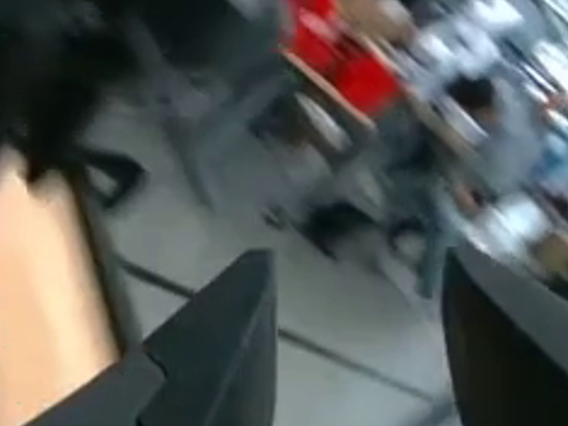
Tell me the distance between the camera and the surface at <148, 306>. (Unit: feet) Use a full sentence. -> The surface at <148, 306> lies at roughly 7.3 ft from the camera.
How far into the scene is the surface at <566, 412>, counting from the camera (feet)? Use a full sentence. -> Measured from the camera, the surface at <566, 412> is 0.2 ft away.
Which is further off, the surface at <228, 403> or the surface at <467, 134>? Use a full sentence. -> Comparing how far the surface at <228, 403> and the surface at <467, 134> are from the camera, the farther is the surface at <467, 134>.
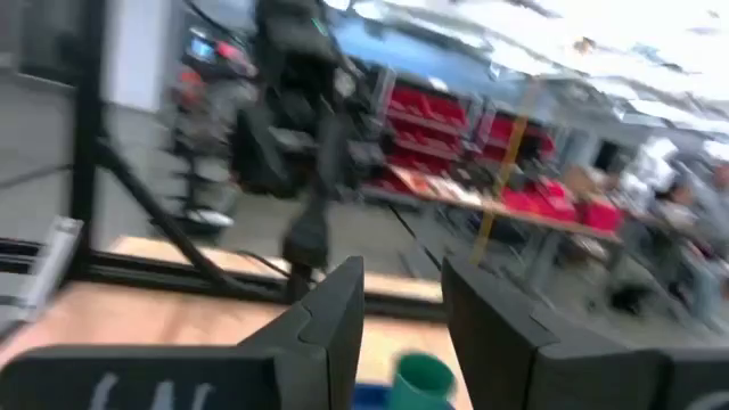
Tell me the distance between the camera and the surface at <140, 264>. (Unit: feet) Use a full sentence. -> The surface at <140, 264> lies at roughly 2.0 ft from the camera.
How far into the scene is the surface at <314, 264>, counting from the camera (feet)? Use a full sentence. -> Measured from the camera, the surface at <314, 264> is 2.1 ft away.
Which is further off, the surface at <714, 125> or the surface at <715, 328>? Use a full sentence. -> Comparing how far the surface at <714, 125> and the surface at <715, 328> are from the camera, the farther is the surface at <714, 125>.
